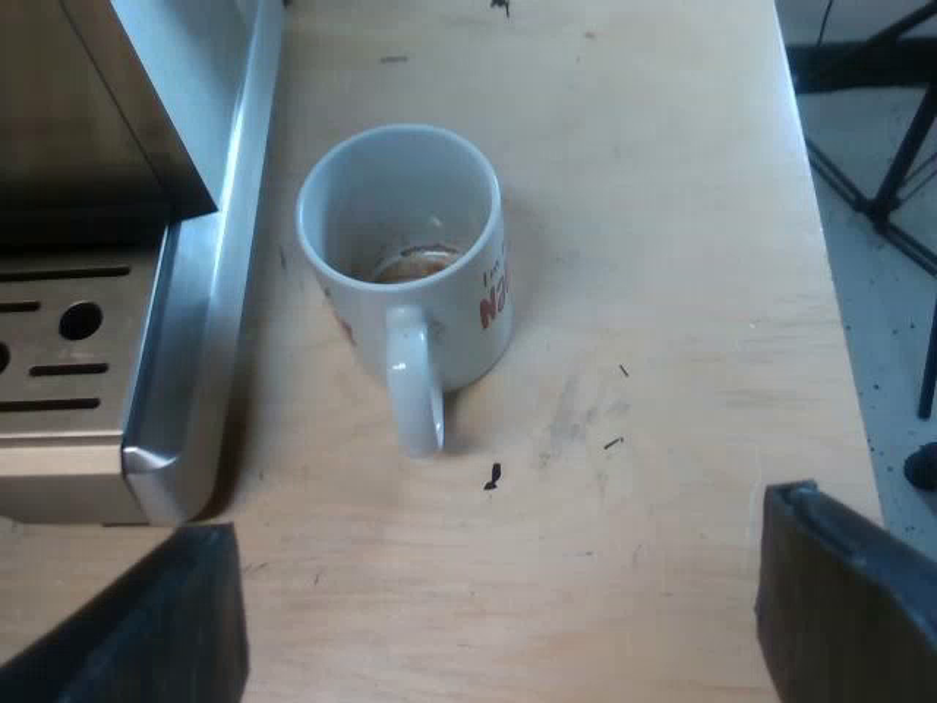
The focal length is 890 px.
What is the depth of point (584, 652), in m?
0.361
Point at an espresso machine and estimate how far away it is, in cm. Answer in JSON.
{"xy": [135, 113], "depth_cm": 36.6}
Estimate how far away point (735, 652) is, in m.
0.356
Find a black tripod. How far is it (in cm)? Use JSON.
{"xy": [886, 59], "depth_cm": 141.5}
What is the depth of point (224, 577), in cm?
10.2
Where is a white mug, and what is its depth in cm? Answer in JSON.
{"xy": [398, 204], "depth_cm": 40.5}
